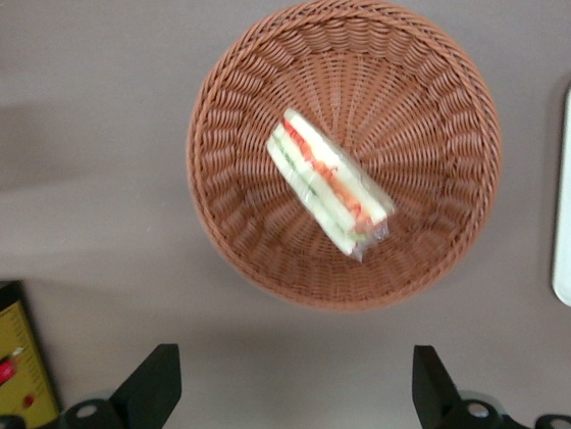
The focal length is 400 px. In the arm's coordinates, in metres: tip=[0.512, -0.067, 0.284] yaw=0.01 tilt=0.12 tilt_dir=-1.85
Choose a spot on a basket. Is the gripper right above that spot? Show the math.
Basket: at (368, 69)
Where the gripper would land: (320, 229)
Gap right in the image ≈ 0.044 m
Gap up in the image ≈ 0.133 m
Image right, in the arm's axes = (cos(yaw), sin(yaw)) = (cos(0.01), sin(0.01)) = (1.000, 0.010)
Image up, in the arm's axes = (-sin(yaw), cos(yaw)) = (-0.010, 1.000)
Move = gap right × image right + gap up × image up = 0.044 × (1.000, 0.010) + 0.133 × (-0.010, 1.000) = (0.043, 0.133) m
New position = tip + move = (0.512, -0.067) + (0.043, 0.133) = (0.555, 0.066) m
Length of the move = √(0.043² + 0.133²) = 0.140 m
Lined up (within 0.02 m)? 0.140 ≥ 0.02, so no
